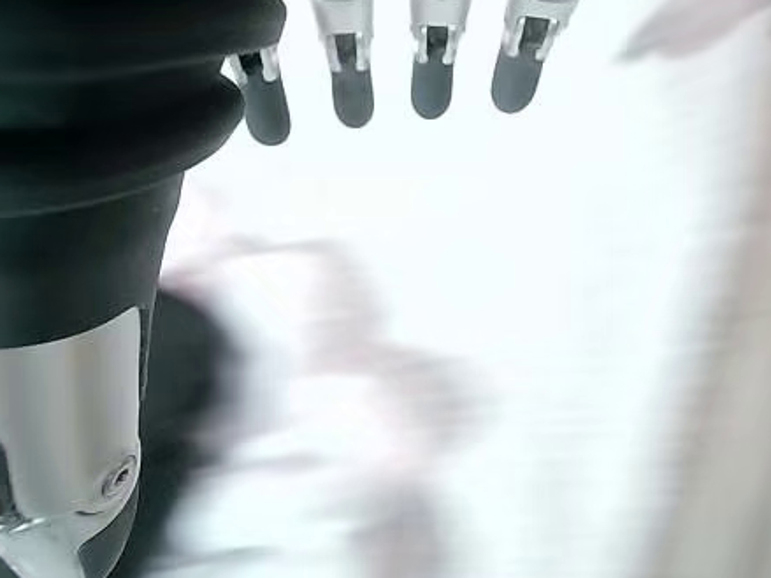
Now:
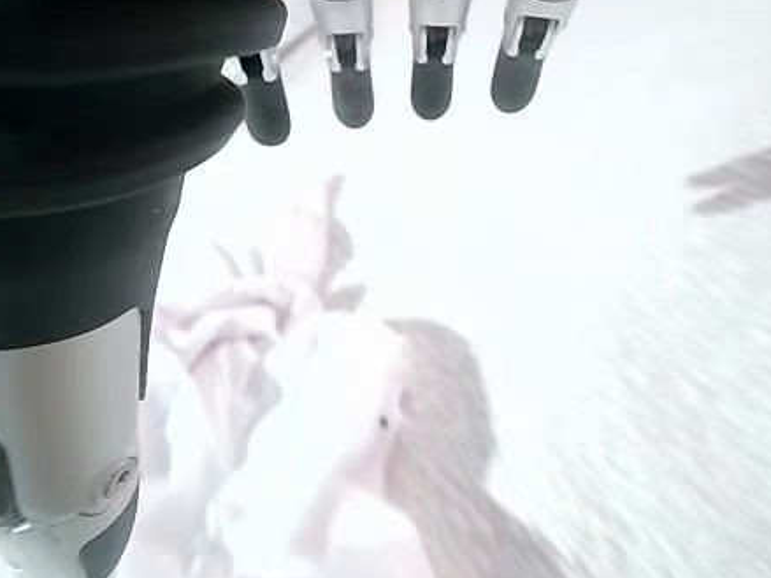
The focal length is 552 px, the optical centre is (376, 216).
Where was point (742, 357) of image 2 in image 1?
[582, 224]
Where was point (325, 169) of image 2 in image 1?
hidden
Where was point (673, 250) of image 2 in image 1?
[515, 150]
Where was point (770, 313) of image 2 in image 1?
[593, 182]
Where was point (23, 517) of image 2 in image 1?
on the gripper
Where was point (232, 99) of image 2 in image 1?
on the gripper
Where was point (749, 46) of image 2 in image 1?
out of view
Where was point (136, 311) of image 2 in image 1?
on the gripper
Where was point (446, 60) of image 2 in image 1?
on the gripper
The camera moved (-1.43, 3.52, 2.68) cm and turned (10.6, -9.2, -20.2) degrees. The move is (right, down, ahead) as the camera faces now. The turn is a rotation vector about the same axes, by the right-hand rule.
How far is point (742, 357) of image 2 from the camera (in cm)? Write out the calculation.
Same point in image 1: (582, 224)
Lens distortion: small
Corrected for the turn = (582, 224) rotated by (-10.6, 9.2, 20.2) degrees = (661, 427)
Shift in x = 661 - 742 = -81 px
Pixels from centre = 661 - 376 = 285 px
Depth = (focal length * move right - pixels from centre * move ahead) / shift = (552 * (-1.43) - 285 * 2.68) / (-81) = (-789.36 - 763.8) / (-81) = -1553.16 / (-81) = 19.2 cm
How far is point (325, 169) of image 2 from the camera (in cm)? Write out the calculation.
Same point in image 1: hidden, so can't triangulate
Depth by eye ≈ 44.7 cm
